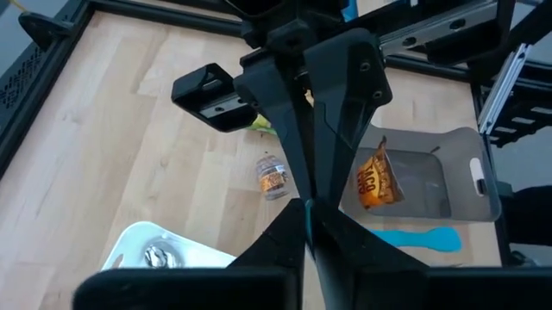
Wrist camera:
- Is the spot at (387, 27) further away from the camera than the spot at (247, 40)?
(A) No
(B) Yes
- (A) No
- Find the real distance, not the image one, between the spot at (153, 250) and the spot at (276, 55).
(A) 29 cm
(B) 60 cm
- (A) 29 cm
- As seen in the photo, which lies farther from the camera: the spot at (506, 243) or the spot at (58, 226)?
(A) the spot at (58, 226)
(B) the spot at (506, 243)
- (B) the spot at (506, 243)
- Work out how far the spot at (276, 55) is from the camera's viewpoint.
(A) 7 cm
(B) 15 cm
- (B) 15 cm
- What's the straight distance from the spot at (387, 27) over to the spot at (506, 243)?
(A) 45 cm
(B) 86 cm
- (A) 45 cm
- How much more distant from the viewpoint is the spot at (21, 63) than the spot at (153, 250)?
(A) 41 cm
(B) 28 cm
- (A) 41 cm
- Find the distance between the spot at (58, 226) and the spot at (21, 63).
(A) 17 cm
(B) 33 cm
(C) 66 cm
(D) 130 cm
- (C) 66 cm
